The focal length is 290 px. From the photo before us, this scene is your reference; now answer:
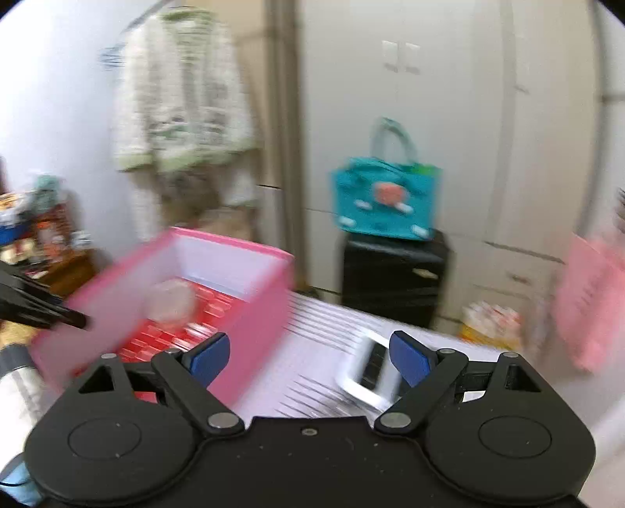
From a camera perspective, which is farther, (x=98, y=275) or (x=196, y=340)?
(x=98, y=275)

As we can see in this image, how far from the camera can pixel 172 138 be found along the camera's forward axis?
2.818 feet

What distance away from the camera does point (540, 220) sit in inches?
29.33

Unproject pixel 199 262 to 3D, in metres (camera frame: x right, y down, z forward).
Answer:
(-0.169, -0.015, 0.429)

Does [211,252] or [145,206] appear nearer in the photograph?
[211,252]

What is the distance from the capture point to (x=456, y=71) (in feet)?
2.108

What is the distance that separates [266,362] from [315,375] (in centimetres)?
6.3

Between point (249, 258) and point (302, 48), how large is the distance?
2.839ft

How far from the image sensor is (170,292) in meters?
0.406

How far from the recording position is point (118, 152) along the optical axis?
764 millimetres

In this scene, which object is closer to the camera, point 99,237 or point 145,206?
point 145,206

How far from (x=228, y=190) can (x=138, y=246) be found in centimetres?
73.8

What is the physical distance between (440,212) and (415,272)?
0.257 meters

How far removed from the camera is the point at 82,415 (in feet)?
0.154

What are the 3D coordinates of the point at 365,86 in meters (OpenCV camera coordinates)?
(0.183, -0.603, 0.794)

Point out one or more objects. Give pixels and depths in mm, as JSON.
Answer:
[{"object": "dark screen", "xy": [371, 371], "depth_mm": 311}, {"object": "pink box", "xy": [250, 313], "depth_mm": 290}]

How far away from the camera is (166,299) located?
0.393 meters

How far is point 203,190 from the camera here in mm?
1412
